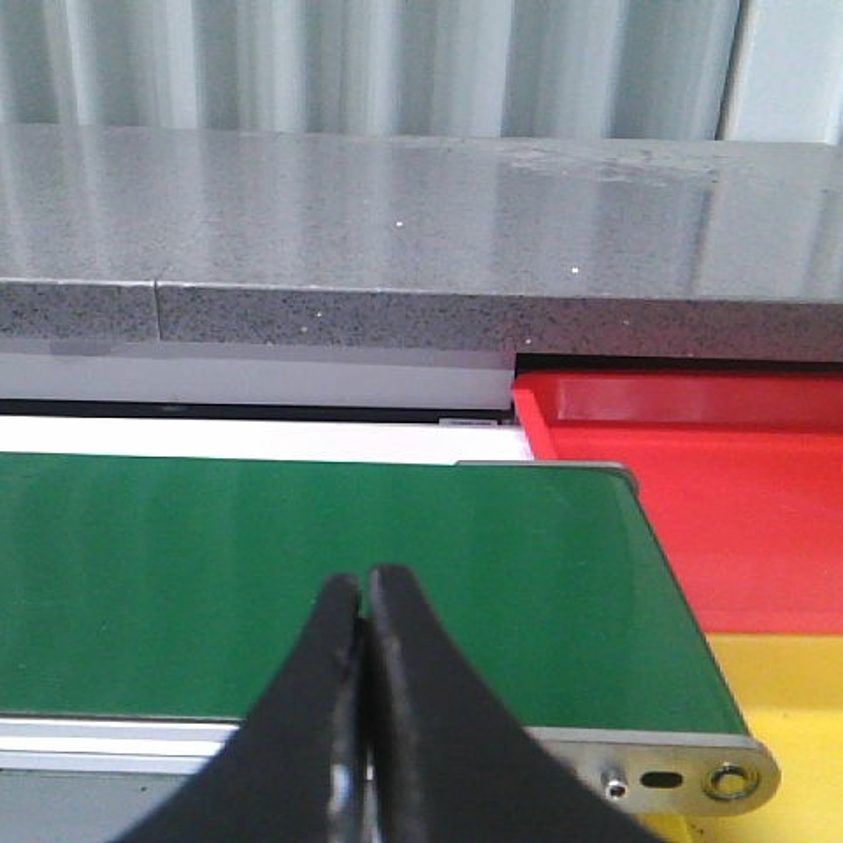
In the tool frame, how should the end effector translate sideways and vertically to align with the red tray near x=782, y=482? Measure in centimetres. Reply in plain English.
The in-plane displacement from the gripper axis to the red tray near x=782, y=482 amounts to 23.8 centimetres to the right and 14.3 centimetres down.
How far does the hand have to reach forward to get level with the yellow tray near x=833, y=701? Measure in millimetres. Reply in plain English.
Depth-wise, along the approach, the yellow tray near x=833, y=701 lies in front of the fingers by 173 millimetres.
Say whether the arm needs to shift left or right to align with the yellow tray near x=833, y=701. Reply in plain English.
To reach the yellow tray near x=833, y=701, the hand has to go right.
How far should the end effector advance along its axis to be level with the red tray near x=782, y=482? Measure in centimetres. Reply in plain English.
The along-axis distance from the fingertips to the red tray near x=782, y=482 works out to 34.1 centimetres.
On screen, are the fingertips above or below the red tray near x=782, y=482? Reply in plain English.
In the frame, the fingertips are below the red tray near x=782, y=482.
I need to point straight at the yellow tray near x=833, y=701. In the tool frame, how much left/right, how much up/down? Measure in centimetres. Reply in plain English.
The alignment correction needed for the yellow tray near x=833, y=701 in the tool frame is 18.1 centimetres to the right and 15.5 centimetres down.
